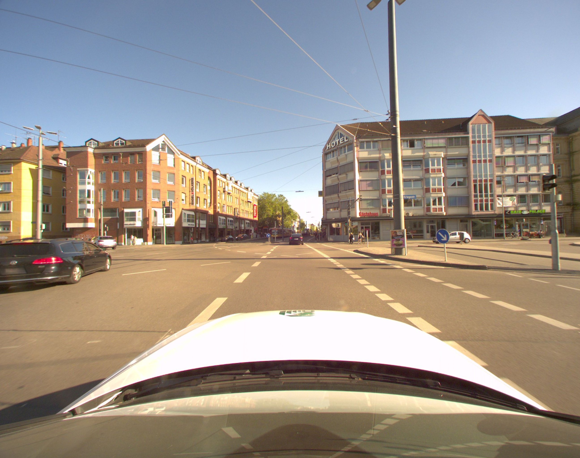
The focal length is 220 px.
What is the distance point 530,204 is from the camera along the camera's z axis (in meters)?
32.6

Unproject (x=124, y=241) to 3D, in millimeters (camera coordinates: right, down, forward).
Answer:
(-29306, 2306, 37513)

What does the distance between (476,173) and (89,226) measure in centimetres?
6330

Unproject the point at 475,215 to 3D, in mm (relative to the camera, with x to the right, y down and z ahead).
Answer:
(26868, -1727, 32152)

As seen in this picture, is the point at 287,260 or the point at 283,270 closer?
the point at 283,270

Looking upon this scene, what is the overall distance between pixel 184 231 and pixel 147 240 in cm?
1017

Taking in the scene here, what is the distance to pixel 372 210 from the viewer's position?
112 feet

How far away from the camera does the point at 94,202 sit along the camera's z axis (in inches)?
1494

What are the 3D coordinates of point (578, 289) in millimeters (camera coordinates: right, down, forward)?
(6643, 1429, 5064)

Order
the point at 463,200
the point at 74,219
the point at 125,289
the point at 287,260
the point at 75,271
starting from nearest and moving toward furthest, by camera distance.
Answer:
1. the point at 125,289
2. the point at 75,271
3. the point at 287,260
4. the point at 463,200
5. the point at 74,219

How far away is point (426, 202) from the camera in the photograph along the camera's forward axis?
39065 millimetres

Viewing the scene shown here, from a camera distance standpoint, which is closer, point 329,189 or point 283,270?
point 283,270

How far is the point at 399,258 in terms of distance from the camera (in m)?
10.0

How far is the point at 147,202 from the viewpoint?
123 feet

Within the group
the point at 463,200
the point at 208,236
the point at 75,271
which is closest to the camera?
the point at 75,271

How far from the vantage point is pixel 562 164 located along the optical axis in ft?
113

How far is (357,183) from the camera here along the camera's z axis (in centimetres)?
3395

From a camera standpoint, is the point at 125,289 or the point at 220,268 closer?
the point at 125,289

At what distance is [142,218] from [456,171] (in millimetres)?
51745

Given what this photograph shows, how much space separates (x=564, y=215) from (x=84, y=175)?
79.0 meters

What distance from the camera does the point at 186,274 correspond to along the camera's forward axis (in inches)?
326

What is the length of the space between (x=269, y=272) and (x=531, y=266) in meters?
9.48

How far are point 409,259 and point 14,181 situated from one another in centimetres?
6056
